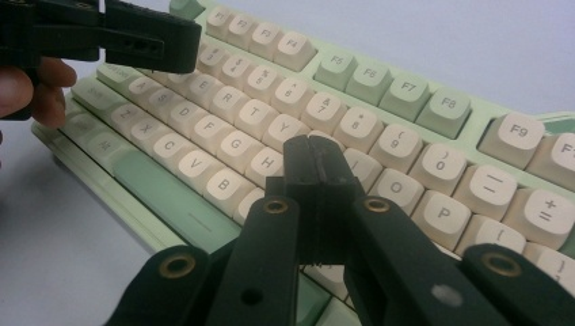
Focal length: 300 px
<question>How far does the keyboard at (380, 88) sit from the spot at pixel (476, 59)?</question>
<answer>Roughly 10.4 centimeters</answer>
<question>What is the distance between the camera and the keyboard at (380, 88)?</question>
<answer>Roughly 14.0 centimeters</answer>
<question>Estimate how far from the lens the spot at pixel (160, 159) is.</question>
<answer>Roughly 14.2 centimeters</answer>
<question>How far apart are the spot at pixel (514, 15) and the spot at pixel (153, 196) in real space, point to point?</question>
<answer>Roughly 26.7 centimeters</answer>
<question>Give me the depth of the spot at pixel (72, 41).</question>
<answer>Roughly 10.8 centimeters</answer>
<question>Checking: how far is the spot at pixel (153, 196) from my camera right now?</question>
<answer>Roughly 13.3 centimeters</answer>
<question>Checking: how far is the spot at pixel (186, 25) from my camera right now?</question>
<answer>Roughly 13.0 centimeters</answer>
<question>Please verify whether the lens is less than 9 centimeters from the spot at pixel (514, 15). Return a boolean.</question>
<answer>False</answer>
